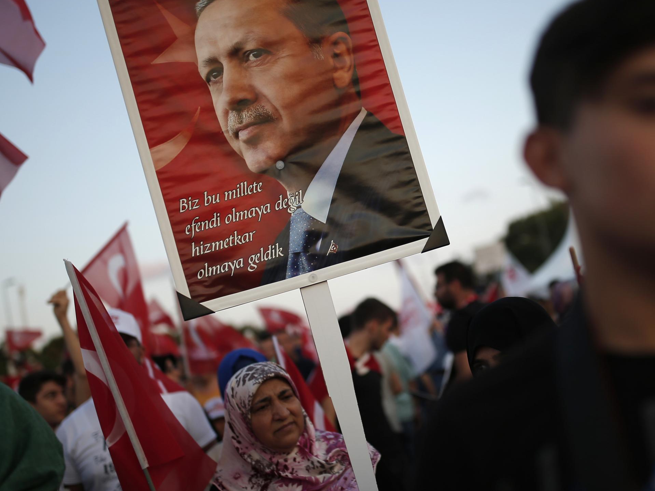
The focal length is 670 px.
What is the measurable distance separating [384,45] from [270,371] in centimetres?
178

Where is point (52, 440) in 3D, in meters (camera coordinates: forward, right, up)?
(2.85, -1.16, -0.82)

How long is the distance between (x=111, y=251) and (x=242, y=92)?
4606mm

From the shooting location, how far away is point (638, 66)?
95 centimetres

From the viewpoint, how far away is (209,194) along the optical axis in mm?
2799

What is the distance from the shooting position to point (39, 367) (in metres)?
33.4

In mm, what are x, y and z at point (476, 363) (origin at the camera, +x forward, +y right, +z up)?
(2849, 640, -506)

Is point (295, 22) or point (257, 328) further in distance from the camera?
point (257, 328)

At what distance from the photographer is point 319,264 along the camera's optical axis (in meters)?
2.75

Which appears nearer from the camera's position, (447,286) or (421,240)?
(421,240)

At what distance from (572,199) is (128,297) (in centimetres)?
637

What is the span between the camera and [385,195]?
2.79 m

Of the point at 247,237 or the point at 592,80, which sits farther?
the point at 247,237

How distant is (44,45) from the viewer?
455 centimetres

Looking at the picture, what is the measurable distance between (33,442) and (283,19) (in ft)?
6.64

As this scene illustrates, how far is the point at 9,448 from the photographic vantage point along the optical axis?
2685mm

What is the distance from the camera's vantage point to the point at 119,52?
2.85m

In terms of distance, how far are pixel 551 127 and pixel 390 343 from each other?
7847 millimetres

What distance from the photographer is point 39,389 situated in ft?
17.9

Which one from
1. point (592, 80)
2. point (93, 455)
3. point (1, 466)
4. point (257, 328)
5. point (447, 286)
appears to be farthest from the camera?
point (257, 328)

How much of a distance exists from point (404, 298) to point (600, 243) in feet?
31.3

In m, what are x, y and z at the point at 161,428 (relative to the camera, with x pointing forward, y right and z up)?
(3.06, -0.76, -0.83)

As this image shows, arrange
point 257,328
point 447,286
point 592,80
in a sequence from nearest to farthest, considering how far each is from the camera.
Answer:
point 592,80, point 447,286, point 257,328
